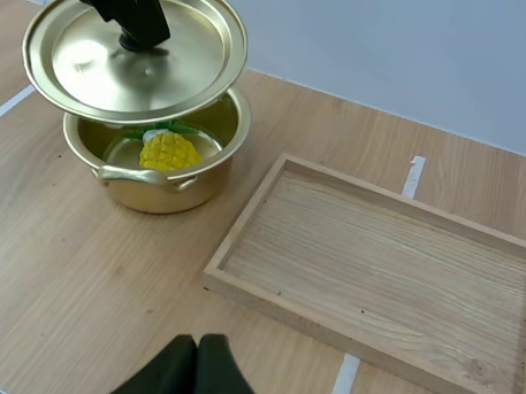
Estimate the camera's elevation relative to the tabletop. 32.9 cm
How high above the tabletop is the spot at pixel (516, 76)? 8.3 cm
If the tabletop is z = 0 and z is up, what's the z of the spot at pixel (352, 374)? 0.0 cm
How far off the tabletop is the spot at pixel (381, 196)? 2.0 cm
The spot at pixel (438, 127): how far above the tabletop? 0.0 cm
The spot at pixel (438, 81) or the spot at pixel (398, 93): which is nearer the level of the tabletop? The spot at pixel (398, 93)
